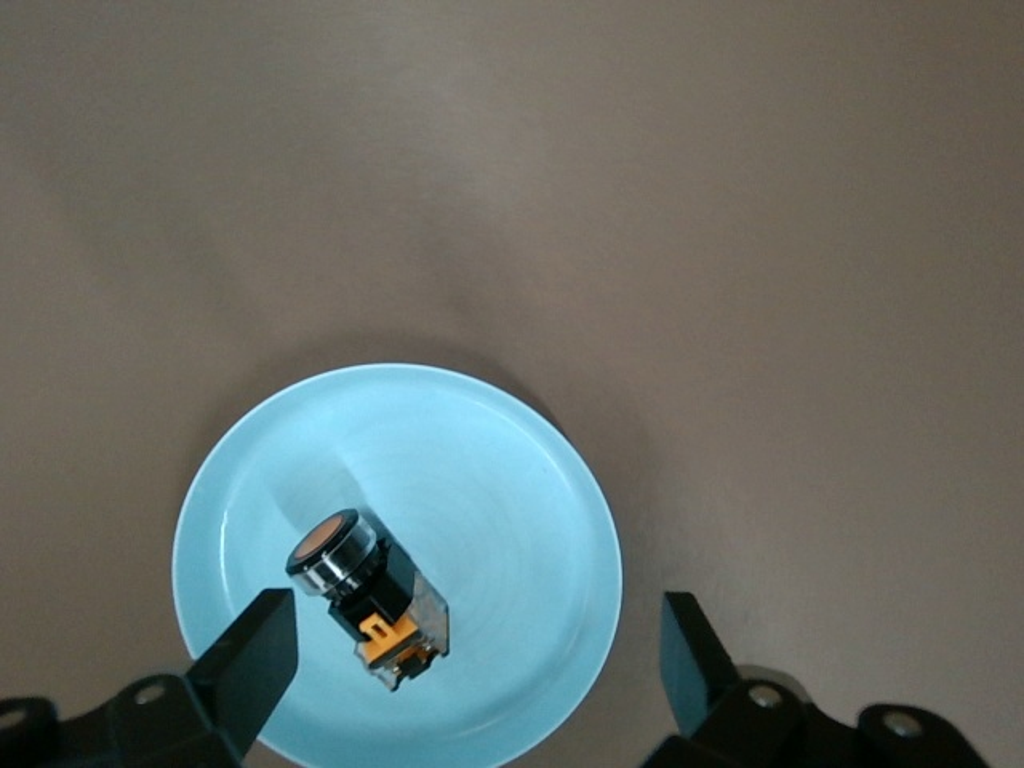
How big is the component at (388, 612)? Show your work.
Physical size ≈ 7.1 cm
Opposite edges: (318, 527), (430, 662)
Apparent size = √((430 − 318)² + (662 − 527)²) = 175 px
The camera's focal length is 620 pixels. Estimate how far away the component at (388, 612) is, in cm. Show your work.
Depth = focal length × physical size / apparent size = 620 × 7.1 / 175 = 25.2 cm
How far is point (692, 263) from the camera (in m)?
0.259
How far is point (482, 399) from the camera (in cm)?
25.4
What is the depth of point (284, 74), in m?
0.244
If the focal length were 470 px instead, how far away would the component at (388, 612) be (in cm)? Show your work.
Depth = focal length × physical size / apparent size = 470 × 7.1 / 175 = 19.1 cm
